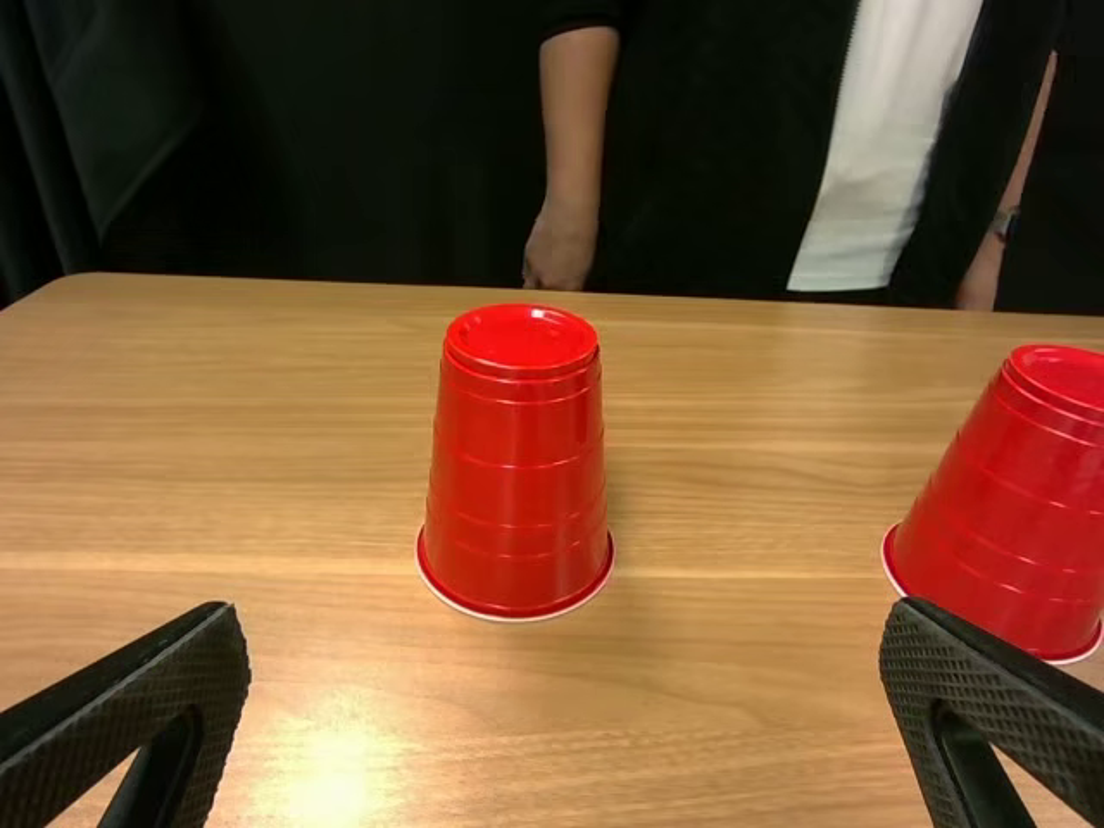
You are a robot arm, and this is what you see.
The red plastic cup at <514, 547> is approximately 2.8 inches in width.
